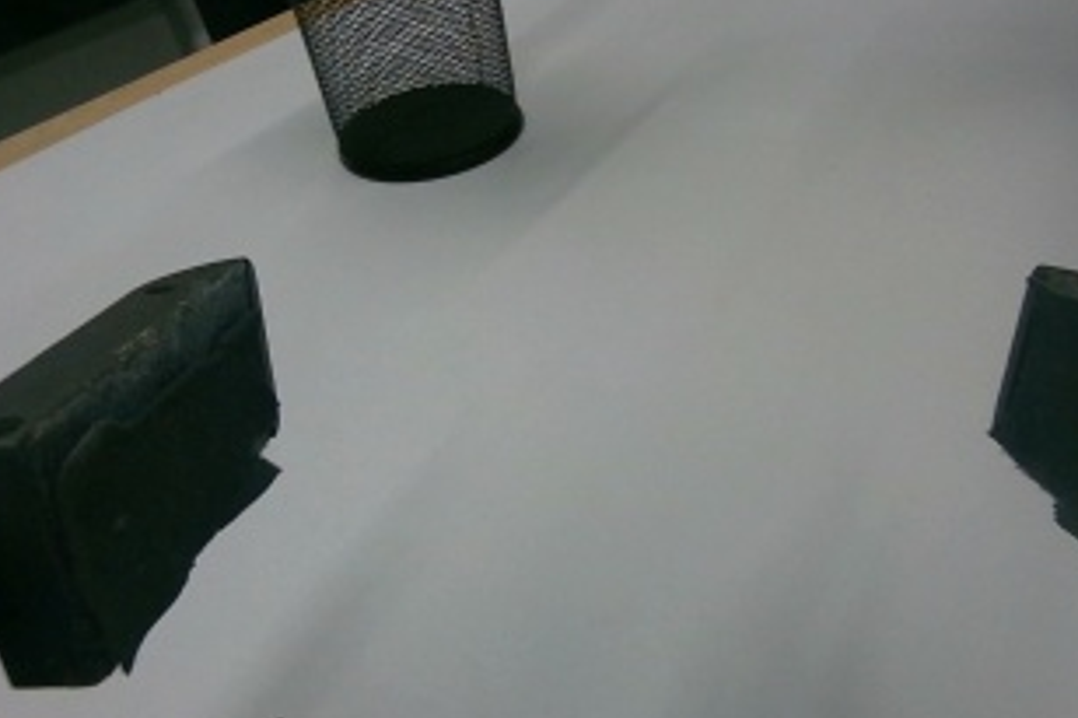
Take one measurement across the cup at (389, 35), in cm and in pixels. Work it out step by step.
Physical span: about 7.8 cm
Opposite edges: (306, 49), (503, 16)
Apparent span = sqrt((503 - 306)^2 + (49 - 16)^2) = 200 px
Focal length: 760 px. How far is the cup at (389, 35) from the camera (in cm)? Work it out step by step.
Depth = focal length * physical span / apparent span = 760 * 7.8 / 200 = 29.6 cm
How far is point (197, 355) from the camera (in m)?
0.077
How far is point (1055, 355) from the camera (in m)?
0.079
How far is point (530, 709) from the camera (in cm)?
14.6
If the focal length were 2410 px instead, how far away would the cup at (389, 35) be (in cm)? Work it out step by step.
Depth = focal length * physical span / apparent span = 2410 * 7.8 / 200 = 94.0 cm
